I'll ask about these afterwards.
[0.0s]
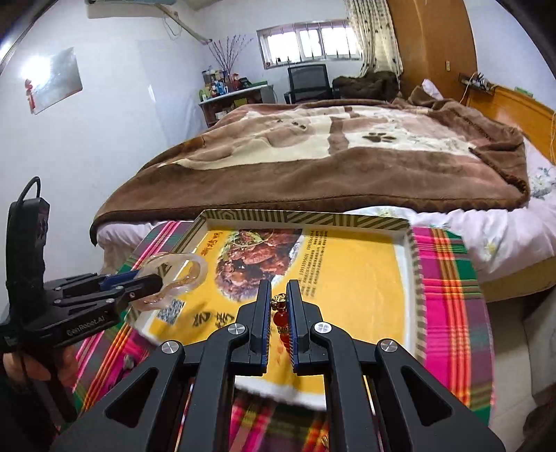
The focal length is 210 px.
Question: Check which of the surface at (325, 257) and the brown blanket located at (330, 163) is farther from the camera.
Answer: brown blanket located at (330, 163)

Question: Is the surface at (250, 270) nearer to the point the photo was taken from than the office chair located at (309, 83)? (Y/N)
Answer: Y

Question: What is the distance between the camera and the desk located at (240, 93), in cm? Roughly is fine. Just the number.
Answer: 193

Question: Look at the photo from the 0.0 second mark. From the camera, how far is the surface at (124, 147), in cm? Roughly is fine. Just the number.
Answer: 118

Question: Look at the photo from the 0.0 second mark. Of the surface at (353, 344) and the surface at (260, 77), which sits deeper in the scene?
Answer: surface at (260, 77)

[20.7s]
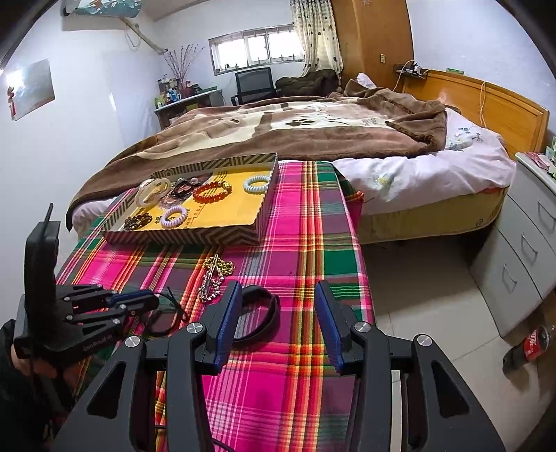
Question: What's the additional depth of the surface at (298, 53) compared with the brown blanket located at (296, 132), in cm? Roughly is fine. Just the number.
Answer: 113

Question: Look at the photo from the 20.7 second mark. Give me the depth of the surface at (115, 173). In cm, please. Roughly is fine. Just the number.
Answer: 67

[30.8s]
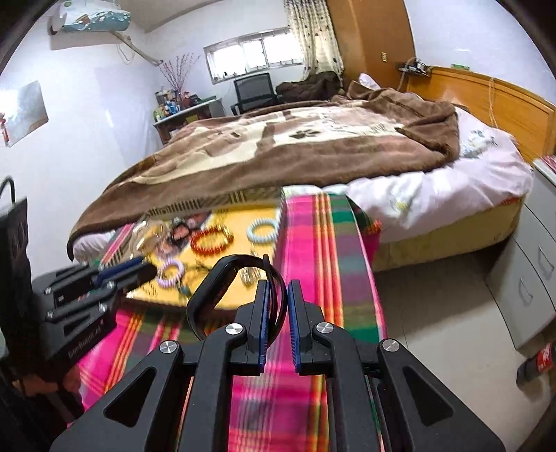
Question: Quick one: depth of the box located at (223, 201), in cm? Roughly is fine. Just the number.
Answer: 41

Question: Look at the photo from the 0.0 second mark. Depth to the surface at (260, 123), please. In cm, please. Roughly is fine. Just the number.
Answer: 95

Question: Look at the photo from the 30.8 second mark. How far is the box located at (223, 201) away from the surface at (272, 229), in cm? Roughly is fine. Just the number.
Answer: 13

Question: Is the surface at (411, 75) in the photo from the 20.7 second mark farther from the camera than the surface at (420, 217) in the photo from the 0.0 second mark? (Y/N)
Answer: Y

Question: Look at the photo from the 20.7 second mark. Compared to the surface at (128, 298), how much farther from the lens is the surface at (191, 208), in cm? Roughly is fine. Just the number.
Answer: 18

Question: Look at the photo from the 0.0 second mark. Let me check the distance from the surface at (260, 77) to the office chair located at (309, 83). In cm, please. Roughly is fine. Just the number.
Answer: 58

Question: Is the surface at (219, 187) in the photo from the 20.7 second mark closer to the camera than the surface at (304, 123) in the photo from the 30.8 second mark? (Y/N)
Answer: Y

